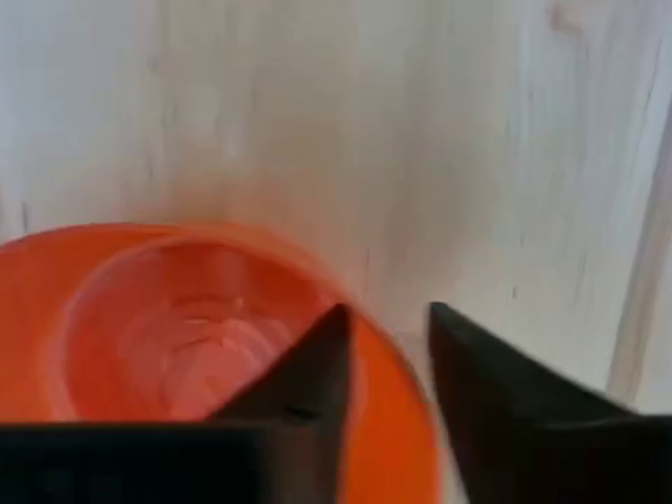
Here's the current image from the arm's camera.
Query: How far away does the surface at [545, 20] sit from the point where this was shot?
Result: Depth: 0.114 m.
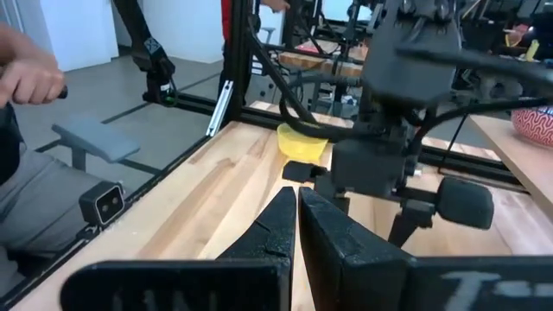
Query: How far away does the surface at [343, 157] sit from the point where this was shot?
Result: Depth: 0.228 m.
